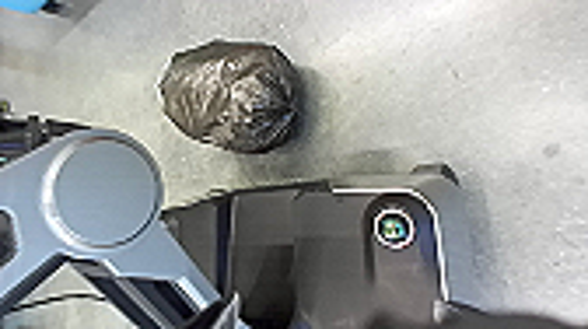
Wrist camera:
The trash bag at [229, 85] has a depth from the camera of 682 millimeters.
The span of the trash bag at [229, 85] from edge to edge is 238 millimeters.
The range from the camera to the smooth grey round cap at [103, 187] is 314 millimeters.
